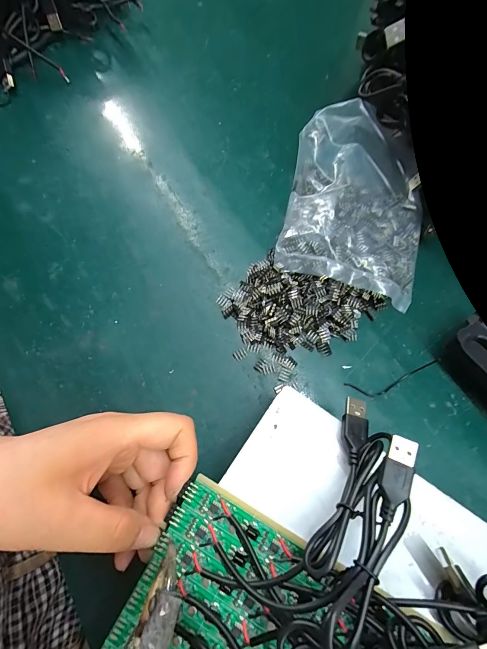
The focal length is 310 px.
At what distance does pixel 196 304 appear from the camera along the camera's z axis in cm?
25.2

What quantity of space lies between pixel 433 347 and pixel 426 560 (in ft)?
0.476

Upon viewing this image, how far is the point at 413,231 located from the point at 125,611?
32.3cm

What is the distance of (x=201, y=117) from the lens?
321mm

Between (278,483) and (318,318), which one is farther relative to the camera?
(318,318)

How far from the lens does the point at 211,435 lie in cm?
21.9

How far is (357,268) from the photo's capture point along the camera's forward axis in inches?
9.40

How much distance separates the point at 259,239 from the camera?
10.79 inches

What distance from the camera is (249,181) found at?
29.7 centimetres

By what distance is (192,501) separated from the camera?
17.3 cm

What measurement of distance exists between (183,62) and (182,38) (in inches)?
1.72

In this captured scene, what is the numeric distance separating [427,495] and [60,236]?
12.84 inches

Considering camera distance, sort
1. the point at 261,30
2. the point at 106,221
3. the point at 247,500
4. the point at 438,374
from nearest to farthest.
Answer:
the point at 247,500, the point at 438,374, the point at 106,221, the point at 261,30

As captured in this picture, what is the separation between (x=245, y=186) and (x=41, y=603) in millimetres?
376

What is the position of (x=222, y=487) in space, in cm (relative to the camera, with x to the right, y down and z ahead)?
(-1.2, 9.3, 17.7)

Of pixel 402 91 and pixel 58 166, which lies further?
pixel 58 166

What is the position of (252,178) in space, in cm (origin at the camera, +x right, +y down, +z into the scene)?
(0.9, -14.0, 29.8)

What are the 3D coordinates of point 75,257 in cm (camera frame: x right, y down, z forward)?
(-14.0, -5.6, 25.9)

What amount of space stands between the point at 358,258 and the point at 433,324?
0.281ft

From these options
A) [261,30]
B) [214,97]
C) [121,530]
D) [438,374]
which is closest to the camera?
[121,530]

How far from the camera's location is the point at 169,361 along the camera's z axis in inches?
9.21

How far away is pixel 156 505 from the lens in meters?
0.171
